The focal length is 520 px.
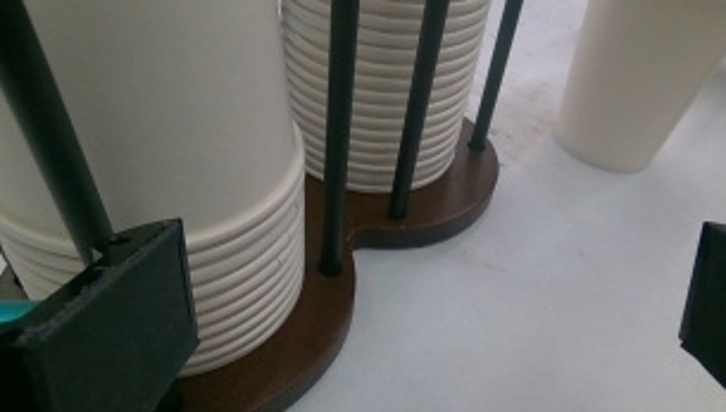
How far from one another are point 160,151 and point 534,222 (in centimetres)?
16.4

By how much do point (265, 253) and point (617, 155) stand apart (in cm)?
19.5

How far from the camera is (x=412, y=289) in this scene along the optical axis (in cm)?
18.5

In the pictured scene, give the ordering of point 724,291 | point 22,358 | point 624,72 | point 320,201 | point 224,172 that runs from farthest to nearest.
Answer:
1. point 624,72
2. point 320,201
3. point 224,172
4. point 724,291
5. point 22,358

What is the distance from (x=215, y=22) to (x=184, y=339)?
0.184 ft

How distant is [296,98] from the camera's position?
19.7 cm

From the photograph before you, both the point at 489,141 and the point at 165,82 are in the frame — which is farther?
the point at 489,141

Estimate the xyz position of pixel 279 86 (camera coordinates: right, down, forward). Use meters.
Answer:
(-0.019, -0.027, 0.121)

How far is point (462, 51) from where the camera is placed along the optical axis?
182mm

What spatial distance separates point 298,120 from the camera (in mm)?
201

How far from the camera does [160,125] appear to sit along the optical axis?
0.324 ft

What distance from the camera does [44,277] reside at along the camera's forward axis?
111mm

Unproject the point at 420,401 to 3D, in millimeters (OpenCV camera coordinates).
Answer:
(17, 59, 152)

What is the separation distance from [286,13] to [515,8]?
0.286ft

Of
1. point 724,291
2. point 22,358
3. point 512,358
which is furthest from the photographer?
point 512,358

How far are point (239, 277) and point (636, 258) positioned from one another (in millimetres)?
166

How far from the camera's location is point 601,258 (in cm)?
20.6

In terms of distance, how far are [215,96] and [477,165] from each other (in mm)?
149

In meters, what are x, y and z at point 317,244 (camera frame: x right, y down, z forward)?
(-0.015, 0.013, 0.180)

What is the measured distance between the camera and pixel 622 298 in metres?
0.19

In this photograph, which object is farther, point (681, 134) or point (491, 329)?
point (681, 134)

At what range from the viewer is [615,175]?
25.4 cm

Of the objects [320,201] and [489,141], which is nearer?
[320,201]
